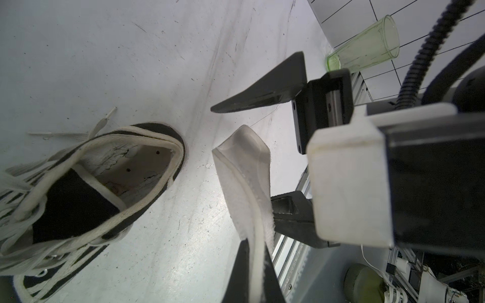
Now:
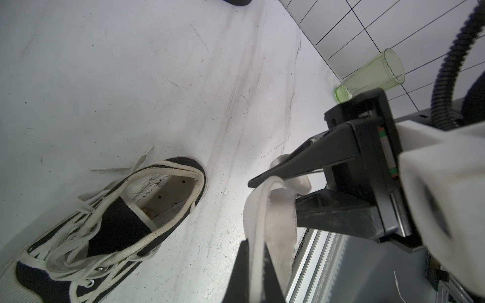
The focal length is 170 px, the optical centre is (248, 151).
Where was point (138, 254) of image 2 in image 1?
[103, 237]
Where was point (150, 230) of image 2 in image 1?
[118, 210]
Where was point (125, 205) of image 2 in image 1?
[81, 180]
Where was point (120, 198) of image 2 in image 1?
[72, 171]
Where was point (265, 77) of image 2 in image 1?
[255, 34]
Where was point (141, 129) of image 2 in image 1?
[98, 84]
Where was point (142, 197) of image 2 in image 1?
[105, 170]
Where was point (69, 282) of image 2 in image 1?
[10, 276]
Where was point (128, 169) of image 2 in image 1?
[83, 134]
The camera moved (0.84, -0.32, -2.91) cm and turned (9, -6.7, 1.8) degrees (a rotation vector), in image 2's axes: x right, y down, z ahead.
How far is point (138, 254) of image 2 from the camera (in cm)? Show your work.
Match in image 1: (103, 237)
Lens distortion: small, but non-square pixels can throw off triangulation
Depth ≈ 18.2 cm
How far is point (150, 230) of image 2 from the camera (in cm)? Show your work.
Match in image 1: (118, 210)
Lens distortion: small
With the camera's turn undone = (118, 210) rotated by (-9, 6.7, -1.8) degrees = (142, 240)
Parallax in y = 240 − 230 = 10 px
Pixels from centre = 240 − 151 = 89 px
Depth = (focal length × move down − pixels from centre × move ahead) ÷ parallax = (170 × (-0.32) − 89 × (-2.91)) ÷ 10 = (-54.4 − (-258.99)) ÷ 10 = 204.59 ÷ 10 = 20.5 cm
